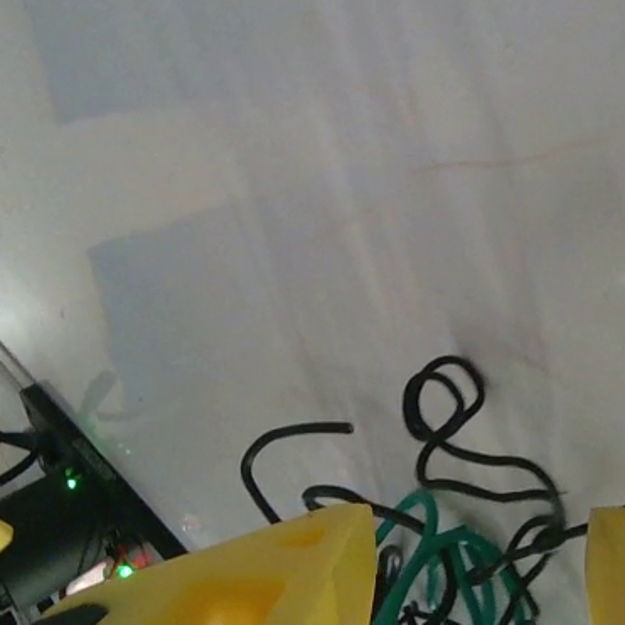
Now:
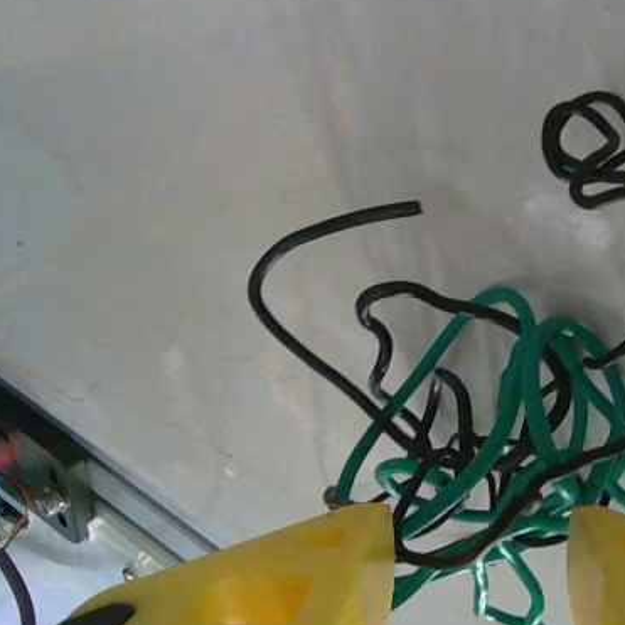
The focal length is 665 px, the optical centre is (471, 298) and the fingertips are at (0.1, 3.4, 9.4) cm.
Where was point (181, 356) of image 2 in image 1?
[234, 501]
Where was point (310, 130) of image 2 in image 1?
[290, 350]
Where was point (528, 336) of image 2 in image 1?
[428, 541]
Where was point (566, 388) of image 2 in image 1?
[452, 590]
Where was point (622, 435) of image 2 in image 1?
out of view
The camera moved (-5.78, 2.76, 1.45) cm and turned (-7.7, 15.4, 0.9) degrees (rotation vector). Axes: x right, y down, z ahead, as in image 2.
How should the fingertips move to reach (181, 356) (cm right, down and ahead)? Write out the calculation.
In image 1: (234, 501)
Lens distortion: small
With the camera's turn undone = (234, 501) rotated by (7.7, -15.4, -0.9) degrees = (21, 434)
Shift in x = 21 - 181 = -160 px
Pixels from centre = 21 - 471 = -450 px
Depth = (focal length · move right - pixels from centre · move ahead) / shift = (665 · (-5.78) - (-450) · 1.45) / (-160) = (-3843.7 - (-652.5)) / (-160) = -3191.2 / (-160) = 19.9 cm
Right of the camera = (x - centre x) · depth / focal length = (181 - 471) · 19.9 / 665 = -8.7 cm
Down from the camera = (y - centre y) · depth / focal length = (356 - 298) · 19.9 / 665 = 1.7 cm
From the fingertips = (right, down, depth) - fingertips = (-8.7, 1.7, 19.9) - (0.1, 3.4, 9.4) = (-8.8, -1.7, 10.5) cm
Is that point where the fingertips would close? no
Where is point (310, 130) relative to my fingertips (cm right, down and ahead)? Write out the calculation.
In image 1: (290, 350)
Lens distortion: small
With the camera's turn undone = (290, 350) rotated by (7.7, -15.4, -0.9) degrees = (78, 265)
Shift in x = 78 - 310 = -232 px
Pixels from centre = 78 - 471 = -393 px
Depth = (focal length · move right - pixels from centre · move ahead) / shift = (665 · (-5.78) - (-393) · 1.45) / (-232) = (-3843.7 - (-569.85)) / (-232) = -3273.85 / (-232) = 14.1 cm
Right of the camera = (x - centre x) · depth / focal length = (310 - 471) · 14.1 / 665 = -3.4 cm
Down from the camera = (y - centre y) · depth / focal length = (130 - 298) · 14.1 / 665 = -3.6 cm
From the fingertips = (right, down, depth) - fingertips = (-3.4, -3.6, 14.1) - (0.1, 3.4, 9.4) = (-3.5, -7.0, 4.7) cm
Is that point where the fingertips would close? no
